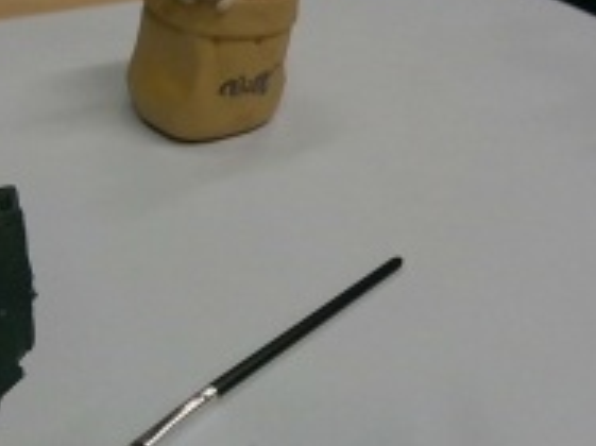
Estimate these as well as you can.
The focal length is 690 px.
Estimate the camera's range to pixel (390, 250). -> Estimated at 31.9 centimeters.
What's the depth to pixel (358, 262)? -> Estimated at 30.8 centimeters.
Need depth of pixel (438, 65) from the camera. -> About 49.8 centimeters.
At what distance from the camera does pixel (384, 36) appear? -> It's 51.9 centimeters away.
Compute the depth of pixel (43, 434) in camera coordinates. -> About 21.4 centimeters from the camera.
